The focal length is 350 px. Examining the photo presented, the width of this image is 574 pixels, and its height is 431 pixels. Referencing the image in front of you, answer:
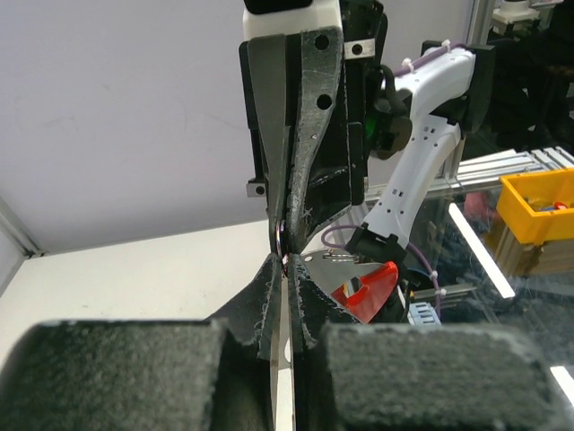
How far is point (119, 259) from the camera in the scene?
0.76 meters

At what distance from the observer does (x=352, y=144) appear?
0.675ft

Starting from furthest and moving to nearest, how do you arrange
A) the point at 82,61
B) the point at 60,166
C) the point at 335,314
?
the point at 60,166 → the point at 82,61 → the point at 335,314

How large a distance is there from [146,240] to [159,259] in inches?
3.12

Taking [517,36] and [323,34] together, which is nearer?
[323,34]

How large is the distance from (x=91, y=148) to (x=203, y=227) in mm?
290

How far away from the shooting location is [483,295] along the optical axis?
22.48 inches

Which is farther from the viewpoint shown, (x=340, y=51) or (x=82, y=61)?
(x=82, y=61)

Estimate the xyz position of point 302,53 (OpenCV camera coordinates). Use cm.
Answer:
(0.8, -8.6, 18.2)

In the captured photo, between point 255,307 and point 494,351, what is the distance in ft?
0.21

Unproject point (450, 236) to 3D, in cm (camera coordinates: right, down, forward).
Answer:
(31.7, 3.4, 67.8)

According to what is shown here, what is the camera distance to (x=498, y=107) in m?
1.89

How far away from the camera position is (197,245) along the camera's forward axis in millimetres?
756

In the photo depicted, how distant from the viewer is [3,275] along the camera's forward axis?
0.77 m

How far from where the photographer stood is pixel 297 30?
189mm

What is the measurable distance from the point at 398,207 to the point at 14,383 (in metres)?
0.50

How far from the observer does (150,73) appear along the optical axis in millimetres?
601
